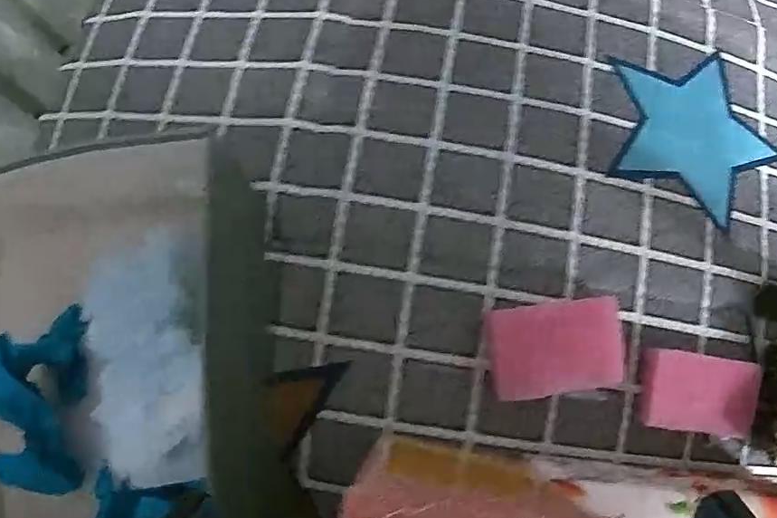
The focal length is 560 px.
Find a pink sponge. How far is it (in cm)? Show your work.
Location: (550, 347)
Endpoints: (489, 358), (622, 337)
Size in pixels = √((622 - 489)² + (358 - 337)²) = 135 px
Physical size ≈ 7.1 cm
Distance from the camera = focal length · physical size / size in pixels = 560 · 7.1 / 135 = 29.5 cm
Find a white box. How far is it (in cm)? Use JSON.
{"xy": [2, 249], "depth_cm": 26.7}
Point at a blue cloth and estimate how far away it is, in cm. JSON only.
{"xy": [42, 465], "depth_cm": 22.3}
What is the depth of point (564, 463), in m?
0.275
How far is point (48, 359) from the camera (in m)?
0.229
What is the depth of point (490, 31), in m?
0.306
